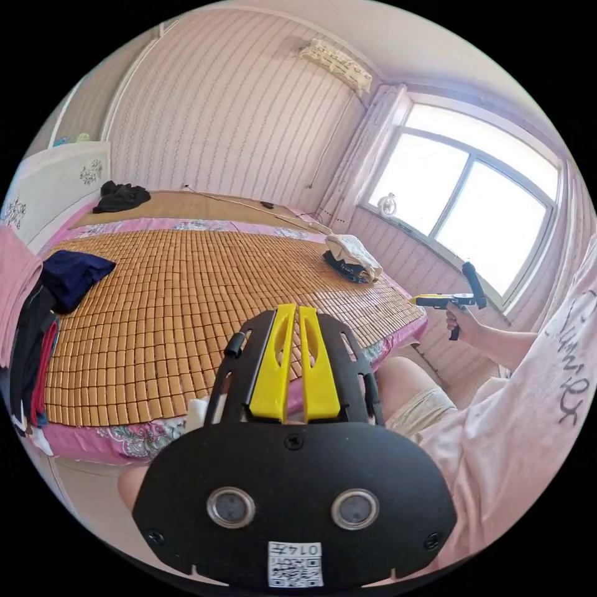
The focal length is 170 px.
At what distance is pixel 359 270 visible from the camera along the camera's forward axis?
0.897 meters

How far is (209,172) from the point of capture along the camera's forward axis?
1388mm

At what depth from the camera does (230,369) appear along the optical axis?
74 millimetres

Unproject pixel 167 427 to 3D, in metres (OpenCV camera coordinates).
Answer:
(-0.247, 0.226, 0.219)

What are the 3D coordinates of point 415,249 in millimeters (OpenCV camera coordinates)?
(1179, -573, 1548)

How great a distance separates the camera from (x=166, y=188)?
124.3 cm

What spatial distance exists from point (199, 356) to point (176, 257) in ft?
1.471

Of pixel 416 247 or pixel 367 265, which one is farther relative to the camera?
pixel 416 247

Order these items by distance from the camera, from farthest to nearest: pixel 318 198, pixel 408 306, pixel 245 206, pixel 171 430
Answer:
1. pixel 318 198
2. pixel 245 206
3. pixel 408 306
4. pixel 171 430

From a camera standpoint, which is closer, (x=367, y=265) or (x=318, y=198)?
(x=367, y=265)

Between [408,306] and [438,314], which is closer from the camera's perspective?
[408,306]

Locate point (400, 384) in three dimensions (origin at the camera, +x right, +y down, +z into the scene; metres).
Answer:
(0.282, 0.224, 0.424)

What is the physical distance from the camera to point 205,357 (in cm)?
34.7

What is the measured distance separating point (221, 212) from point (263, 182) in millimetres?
1010

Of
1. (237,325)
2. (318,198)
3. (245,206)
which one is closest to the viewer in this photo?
(237,325)

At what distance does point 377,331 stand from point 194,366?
2.147 feet

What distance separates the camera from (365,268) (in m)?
0.897

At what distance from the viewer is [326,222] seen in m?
2.189

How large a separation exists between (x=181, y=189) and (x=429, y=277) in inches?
106.06

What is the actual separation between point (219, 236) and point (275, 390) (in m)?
0.942

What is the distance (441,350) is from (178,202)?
2831 mm

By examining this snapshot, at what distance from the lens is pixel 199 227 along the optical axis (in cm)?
83.2

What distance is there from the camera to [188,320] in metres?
0.398
